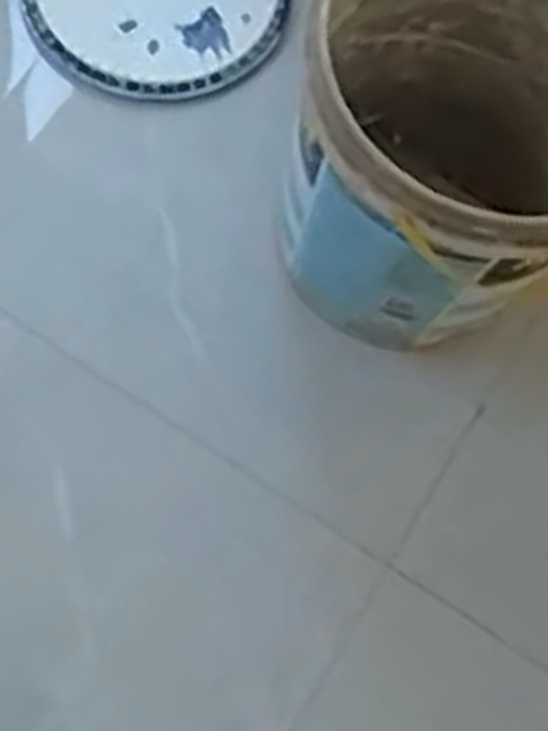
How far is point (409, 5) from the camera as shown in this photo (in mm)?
1192

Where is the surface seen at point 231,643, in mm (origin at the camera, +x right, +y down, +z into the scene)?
(-42, 263, 1208)

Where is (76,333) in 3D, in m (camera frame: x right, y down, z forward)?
(-0.202, -0.032, 1.268)

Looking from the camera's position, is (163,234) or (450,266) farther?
(163,234)

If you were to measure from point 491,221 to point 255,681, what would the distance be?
1.656ft

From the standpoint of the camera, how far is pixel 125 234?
131.6 cm

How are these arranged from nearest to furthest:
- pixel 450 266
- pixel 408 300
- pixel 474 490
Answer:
pixel 450 266, pixel 408 300, pixel 474 490

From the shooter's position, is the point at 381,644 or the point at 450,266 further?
the point at 381,644

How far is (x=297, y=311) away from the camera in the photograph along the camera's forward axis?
130.9cm

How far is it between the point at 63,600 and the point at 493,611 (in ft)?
1.359

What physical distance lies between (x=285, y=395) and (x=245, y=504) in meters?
0.119

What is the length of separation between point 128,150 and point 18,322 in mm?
230

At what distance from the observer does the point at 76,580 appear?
1.213 metres

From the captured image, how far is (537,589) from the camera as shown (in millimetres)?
1269

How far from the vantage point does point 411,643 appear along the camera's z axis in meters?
1.231

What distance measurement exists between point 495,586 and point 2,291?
571mm

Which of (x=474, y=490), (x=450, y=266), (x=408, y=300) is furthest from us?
(x=474, y=490)

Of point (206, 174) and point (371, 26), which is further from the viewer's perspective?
point (206, 174)

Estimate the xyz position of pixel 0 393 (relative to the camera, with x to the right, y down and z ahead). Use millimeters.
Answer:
(-274, 29, 1243)

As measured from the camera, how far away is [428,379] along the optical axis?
4.267ft

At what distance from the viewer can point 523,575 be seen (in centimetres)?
126.7

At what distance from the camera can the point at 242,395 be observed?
1283 millimetres

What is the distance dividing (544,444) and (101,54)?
0.623 m
